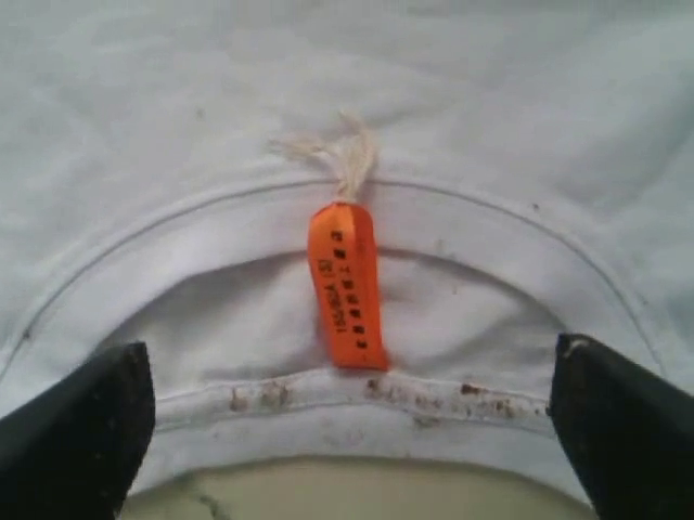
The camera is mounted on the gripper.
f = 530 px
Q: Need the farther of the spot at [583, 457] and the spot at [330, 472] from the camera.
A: The more distant is the spot at [330, 472].
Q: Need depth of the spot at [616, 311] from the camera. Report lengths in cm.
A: About 15cm from the camera.
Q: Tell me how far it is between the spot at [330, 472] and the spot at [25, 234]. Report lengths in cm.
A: 11cm or so.
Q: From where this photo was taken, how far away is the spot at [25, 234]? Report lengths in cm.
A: It's 15cm away.
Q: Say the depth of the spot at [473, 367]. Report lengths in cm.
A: About 15cm.
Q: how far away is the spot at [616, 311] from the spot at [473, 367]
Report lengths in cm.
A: 4cm
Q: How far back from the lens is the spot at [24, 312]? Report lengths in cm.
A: About 15cm from the camera.
